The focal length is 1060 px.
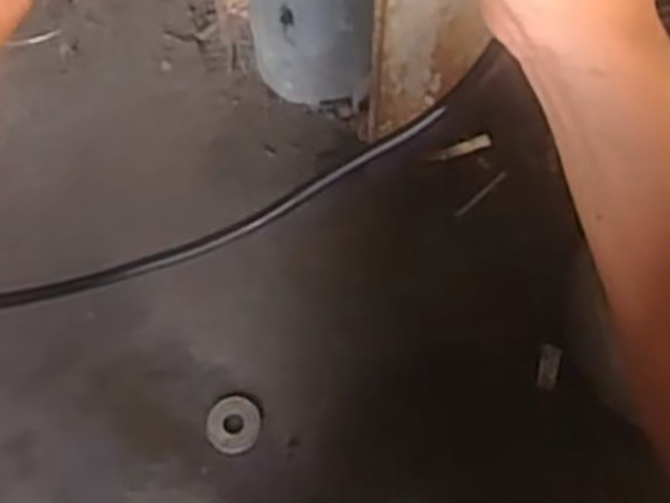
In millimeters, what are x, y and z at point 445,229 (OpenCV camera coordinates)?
(95, -19, 901)

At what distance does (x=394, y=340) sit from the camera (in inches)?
34.40

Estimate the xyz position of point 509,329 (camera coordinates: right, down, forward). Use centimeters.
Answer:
(14.5, 6.4, 87.5)

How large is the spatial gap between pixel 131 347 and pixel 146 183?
0.476 ft

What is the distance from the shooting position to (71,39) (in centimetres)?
99.7

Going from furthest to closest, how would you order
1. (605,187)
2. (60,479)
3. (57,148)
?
(57,148)
(60,479)
(605,187)

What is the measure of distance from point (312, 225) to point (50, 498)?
300 mm

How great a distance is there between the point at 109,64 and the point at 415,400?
424mm

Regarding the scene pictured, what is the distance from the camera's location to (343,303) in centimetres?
88.1

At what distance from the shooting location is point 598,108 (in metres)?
0.335

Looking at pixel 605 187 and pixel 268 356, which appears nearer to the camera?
pixel 605 187

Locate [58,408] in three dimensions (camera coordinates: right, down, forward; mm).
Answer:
(-225, 128, 878)

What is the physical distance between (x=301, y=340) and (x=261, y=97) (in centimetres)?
23.9

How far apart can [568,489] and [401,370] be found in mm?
161

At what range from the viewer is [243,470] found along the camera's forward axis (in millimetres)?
836

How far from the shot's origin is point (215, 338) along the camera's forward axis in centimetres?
87.9

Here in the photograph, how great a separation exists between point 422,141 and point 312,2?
0.544 ft

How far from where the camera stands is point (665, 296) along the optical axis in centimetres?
36.7

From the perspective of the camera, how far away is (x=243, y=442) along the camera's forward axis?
84.5cm

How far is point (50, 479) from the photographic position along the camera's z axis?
842 mm

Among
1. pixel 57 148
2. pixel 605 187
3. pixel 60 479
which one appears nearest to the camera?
pixel 605 187
